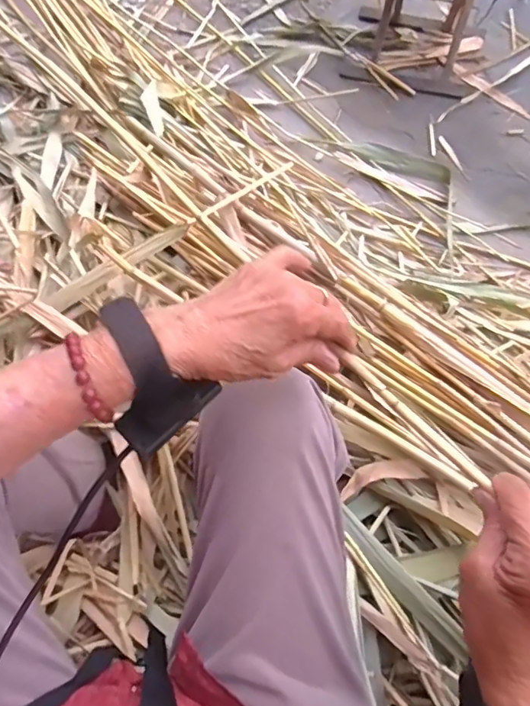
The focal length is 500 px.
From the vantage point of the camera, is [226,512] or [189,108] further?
[189,108]

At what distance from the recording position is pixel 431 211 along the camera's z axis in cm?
99.4

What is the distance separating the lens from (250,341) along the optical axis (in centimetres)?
29.9

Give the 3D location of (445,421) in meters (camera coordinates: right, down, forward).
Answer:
(0.210, 0.079, 0.607)

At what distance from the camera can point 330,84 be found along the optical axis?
113.5cm

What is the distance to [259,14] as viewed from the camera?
1206 mm

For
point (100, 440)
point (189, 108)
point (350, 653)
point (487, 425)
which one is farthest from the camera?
point (189, 108)

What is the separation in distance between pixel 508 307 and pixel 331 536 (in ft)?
2.164

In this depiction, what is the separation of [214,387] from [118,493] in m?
0.441

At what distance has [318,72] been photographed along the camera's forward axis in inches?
44.82

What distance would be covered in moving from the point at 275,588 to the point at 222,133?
2.999ft

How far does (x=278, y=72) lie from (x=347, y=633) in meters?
1.099

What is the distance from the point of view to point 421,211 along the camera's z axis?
39.25 inches

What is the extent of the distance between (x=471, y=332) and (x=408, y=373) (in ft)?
0.804

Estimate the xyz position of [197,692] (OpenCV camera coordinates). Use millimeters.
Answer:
(-52, 255, 391)

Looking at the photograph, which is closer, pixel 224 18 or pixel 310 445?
pixel 310 445

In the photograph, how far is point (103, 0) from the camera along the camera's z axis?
46.28 inches

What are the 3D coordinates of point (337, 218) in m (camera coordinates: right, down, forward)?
(0.133, -0.249, 0.925)

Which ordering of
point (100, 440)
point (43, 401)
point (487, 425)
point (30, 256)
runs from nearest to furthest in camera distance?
point (43, 401), point (487, 425), point (100, 440), point (30, 256)

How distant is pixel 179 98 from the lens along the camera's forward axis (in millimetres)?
1004

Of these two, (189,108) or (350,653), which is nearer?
(350,653)

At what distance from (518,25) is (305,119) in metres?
0.616

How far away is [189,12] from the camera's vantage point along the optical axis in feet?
3.895
